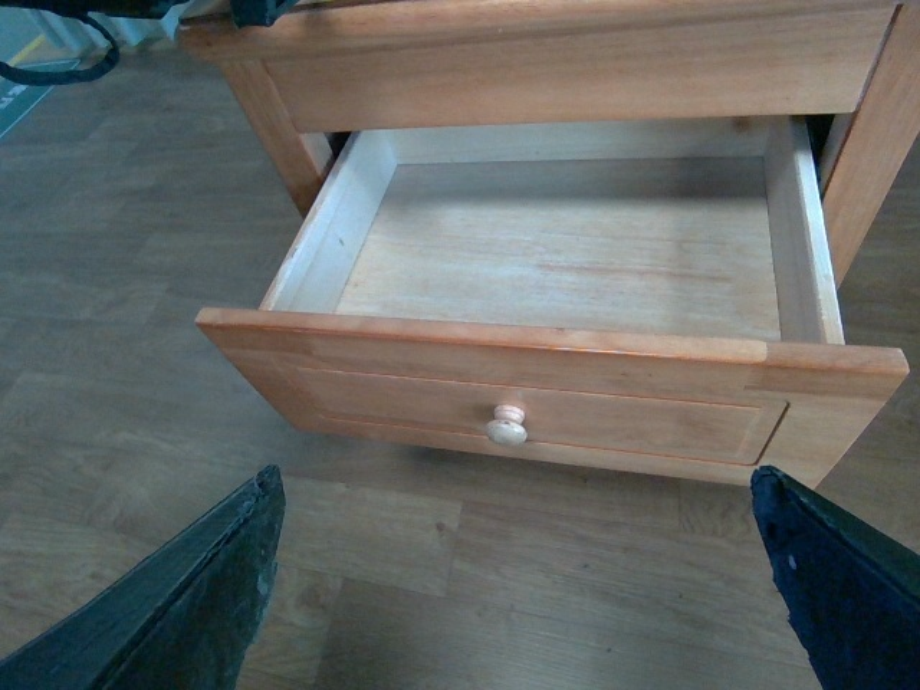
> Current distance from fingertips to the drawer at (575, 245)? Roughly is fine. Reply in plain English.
382 millimeters.
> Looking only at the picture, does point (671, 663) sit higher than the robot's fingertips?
No.
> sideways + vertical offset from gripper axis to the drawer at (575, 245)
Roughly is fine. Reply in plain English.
Move the gripper 82 millimeters to the right and 85 millimeters down.
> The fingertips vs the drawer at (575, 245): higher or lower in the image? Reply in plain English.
In the image, the fingertips appear lower than the drawer at (575, 245).
